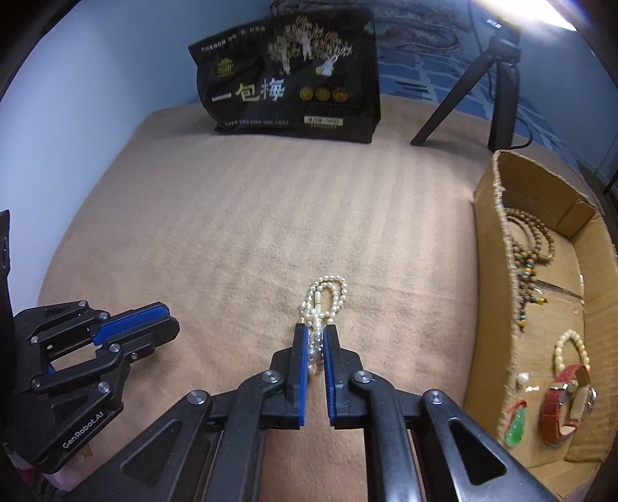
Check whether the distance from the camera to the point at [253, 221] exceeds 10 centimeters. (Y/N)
Y
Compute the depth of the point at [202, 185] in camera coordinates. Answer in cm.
It's roughly 24.4 centimeters from the lens.
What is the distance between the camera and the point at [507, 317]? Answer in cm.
Somewhere near 8.7 centimeters.
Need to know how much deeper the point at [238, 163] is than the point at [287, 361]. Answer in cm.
The point at [238, 163] is farther by 15.9 centimeters.
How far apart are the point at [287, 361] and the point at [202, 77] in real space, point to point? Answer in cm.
Around 35.1 centimeters, point to point.
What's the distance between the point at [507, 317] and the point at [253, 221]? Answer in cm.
Looks like 20.5 centimeters.
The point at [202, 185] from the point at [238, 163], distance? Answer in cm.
It comes to 5.0 centimeters.
